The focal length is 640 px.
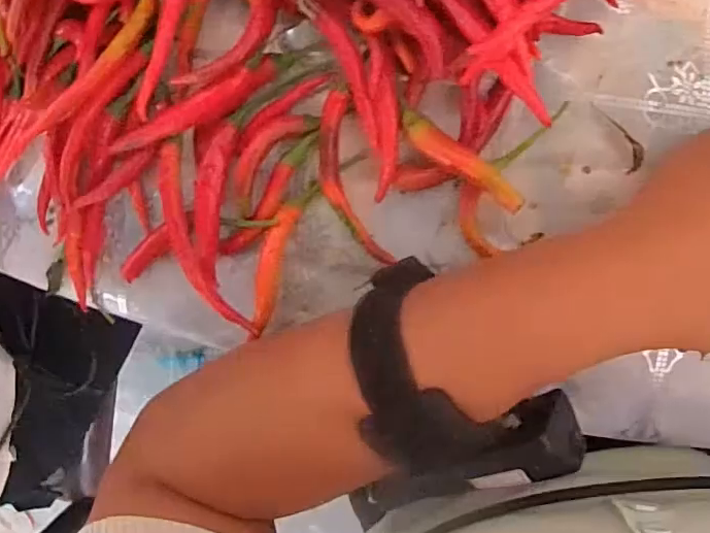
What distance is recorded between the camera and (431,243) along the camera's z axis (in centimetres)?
26.1

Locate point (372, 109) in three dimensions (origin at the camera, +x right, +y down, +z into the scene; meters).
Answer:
(0.007, -0.061, 0.242)

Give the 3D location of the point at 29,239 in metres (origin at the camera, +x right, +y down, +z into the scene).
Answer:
(-0.172, -0.007, 0.304)

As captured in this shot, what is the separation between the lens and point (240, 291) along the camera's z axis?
285 mm

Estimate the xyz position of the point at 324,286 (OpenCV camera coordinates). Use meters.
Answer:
(-0.013, 0.009, 0.279)

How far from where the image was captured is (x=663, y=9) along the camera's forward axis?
0.742ft

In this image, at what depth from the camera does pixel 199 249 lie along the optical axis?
0.870 ft

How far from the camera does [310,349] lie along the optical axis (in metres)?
0.23

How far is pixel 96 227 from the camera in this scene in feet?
0.93

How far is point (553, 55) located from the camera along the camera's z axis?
0.778ft

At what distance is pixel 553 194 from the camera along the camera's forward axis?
0.817 feet

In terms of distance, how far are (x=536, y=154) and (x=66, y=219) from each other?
0.22m

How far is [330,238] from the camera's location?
272 millimetres
